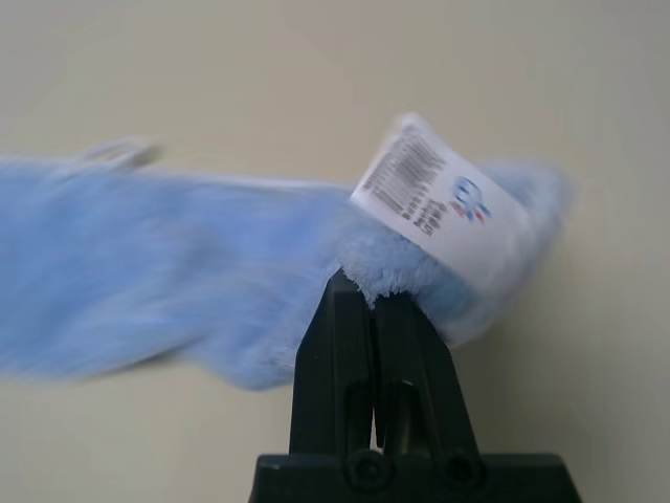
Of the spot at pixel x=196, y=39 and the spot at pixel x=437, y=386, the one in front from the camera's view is the spot at pixel x=437, y=386.
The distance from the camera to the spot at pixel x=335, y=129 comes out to 24 centimeters.
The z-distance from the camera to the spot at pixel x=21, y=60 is 27 centimeters.
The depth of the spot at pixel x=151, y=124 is 25 centimeters.
